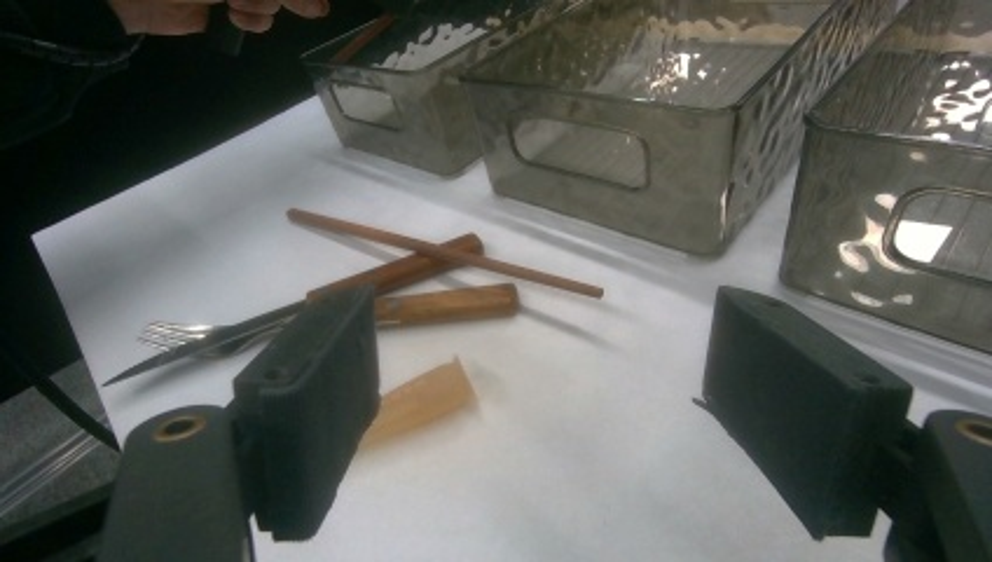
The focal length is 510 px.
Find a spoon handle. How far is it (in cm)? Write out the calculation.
Pixel: (422, 396)
Edge pixels: (400, 384), (422, 428)
Span in pixels = sqrt((422 - 400)^2 + (428 - 384)^2) = 49 px
True span: about 2.0 cm
Distance = focal length * true span / span in pixels = 510 * 2.0 / 49 = 20.8 cm
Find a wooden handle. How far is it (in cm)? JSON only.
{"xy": [445, 305], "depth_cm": 24.3}
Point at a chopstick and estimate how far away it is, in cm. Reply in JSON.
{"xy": [445, 251], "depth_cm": 27.4}
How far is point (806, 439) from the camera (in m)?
0.073
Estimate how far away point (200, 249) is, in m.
0.359
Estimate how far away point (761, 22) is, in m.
0.394
